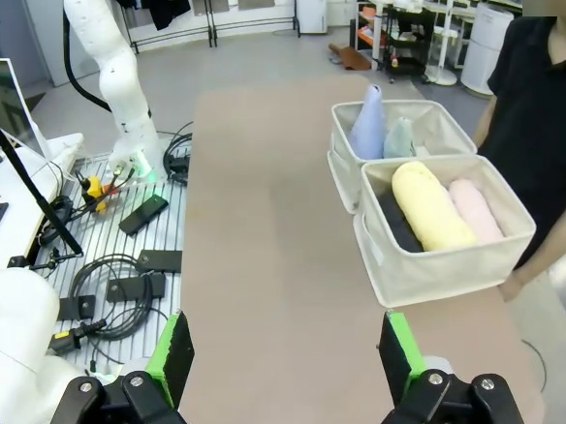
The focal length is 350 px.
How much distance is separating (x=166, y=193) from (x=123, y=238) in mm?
195

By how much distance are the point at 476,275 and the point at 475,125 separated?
249.4 cm

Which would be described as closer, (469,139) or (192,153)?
(469,139)

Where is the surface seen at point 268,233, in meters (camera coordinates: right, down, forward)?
(-0.028, 0.044, 0.707)

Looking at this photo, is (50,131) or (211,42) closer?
(50,131)

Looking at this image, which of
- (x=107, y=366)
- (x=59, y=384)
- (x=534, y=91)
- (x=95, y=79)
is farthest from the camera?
(x=95, y=79)

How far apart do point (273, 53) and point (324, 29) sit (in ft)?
2.679

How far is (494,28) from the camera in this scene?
233.3 cm

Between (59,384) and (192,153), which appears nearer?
(59,384)

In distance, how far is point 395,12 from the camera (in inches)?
103.97

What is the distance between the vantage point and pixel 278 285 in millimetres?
622

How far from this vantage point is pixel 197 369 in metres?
0.517

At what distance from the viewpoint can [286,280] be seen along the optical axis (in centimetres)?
62.8

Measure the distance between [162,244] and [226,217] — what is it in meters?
0.257

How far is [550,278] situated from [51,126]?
169.83 inches

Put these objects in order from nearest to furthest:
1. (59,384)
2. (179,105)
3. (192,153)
(59,384) < (192,153) < (179,105)

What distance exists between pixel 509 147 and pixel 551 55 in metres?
0.247

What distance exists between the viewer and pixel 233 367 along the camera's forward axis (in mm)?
519

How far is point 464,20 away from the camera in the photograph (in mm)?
2816

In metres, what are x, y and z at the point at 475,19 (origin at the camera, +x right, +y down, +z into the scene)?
(1.722, -1.743, 2.491)

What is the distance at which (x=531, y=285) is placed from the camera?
149.9cm

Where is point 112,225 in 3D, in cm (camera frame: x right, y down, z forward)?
(-49.8, 3.5, 95.0)

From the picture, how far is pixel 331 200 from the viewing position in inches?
29.94
